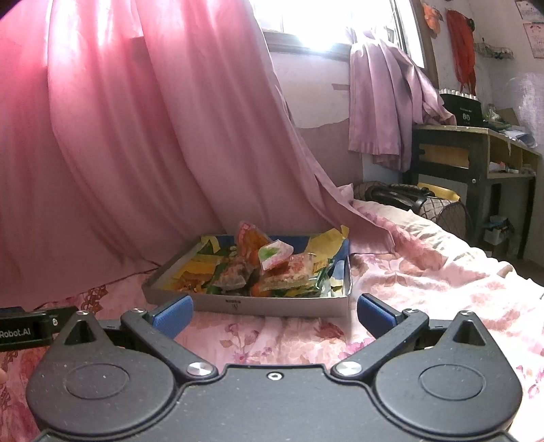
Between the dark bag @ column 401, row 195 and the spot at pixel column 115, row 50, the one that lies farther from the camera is the dark bag @ column 401, row 195.
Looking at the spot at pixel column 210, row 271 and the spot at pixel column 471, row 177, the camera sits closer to the spot at pixel column 210, row 271.
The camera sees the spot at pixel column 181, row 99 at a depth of 18.2 inches.
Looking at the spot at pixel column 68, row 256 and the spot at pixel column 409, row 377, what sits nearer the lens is the spot at pixel column 409, row 377.
